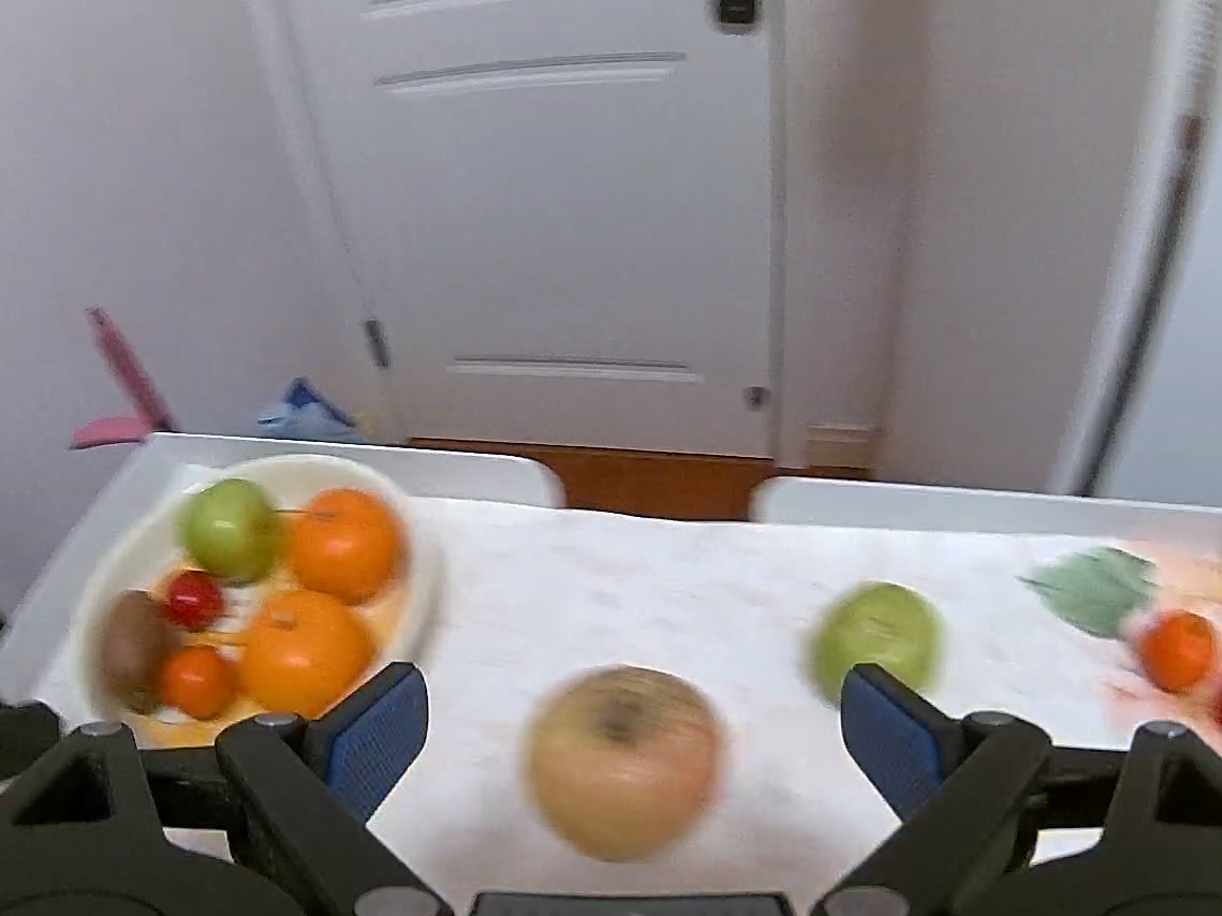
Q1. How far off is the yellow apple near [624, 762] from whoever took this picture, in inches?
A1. about 10.0 inches

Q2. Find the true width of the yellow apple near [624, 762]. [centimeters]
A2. about 7.1 centimeters

